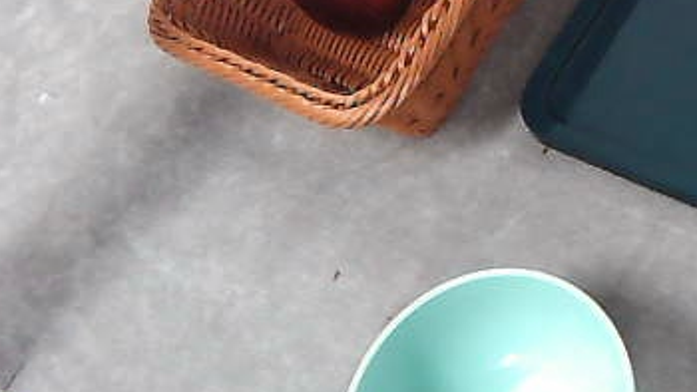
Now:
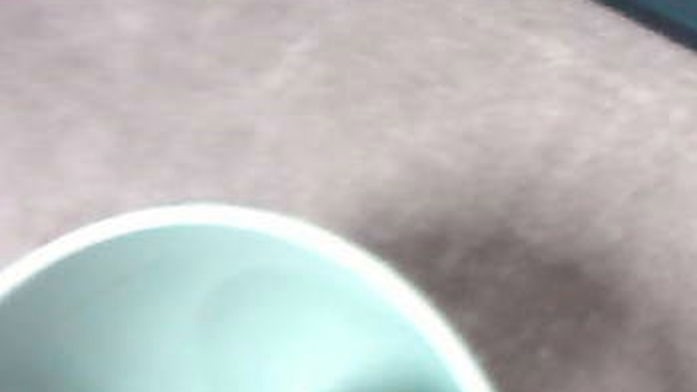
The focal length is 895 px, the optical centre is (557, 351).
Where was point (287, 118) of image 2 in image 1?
[508, 252]
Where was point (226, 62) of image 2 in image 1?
[477, 228]
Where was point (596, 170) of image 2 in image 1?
[657, 264]
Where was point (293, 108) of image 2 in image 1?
[511, 247]
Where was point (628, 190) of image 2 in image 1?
[672, 272]
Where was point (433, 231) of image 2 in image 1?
hidden
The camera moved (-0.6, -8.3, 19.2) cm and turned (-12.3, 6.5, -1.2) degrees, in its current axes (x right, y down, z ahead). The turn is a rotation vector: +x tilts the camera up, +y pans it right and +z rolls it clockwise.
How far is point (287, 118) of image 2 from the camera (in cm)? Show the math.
Same point in image 1: (508, 252)
Lens distortion: small
Corrected for the turn = (508, 252) rotated by (12.3, -6.5, 1.2) degrees = (404, 44)
Disparity in x = 404 − 287 = 117 px
Pixels from centre = 404 − 557 = -153 px
Depth = (focal length × move right − pixels from centre × move ahead) / disparity = (895 × (-0.6) − (-153) × 19.2) / 117 = (-537 − (-2937.6)) / 117 = 2400.6 / 117 = 20.5 cm
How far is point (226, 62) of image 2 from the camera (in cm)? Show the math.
Same point in image 1: (477, 228)
Lens distortion: small
Corrected for the turn = (477, 228) rotated by (12.3, -6.5, 1.2) degrees = (370, 16)
Disparity in x = 370 − 226 = 144 px
Pixels from centre = 370 − 557 = -187 px
Depth = (focal length × move right − pixels from centre × move ahead) / disparity = (895 × (-0.6) − (-187) × 19.2) / 144 = (-537 − (-3590.4)) / 144 = 3053.4 / 144 = 21.2 cm
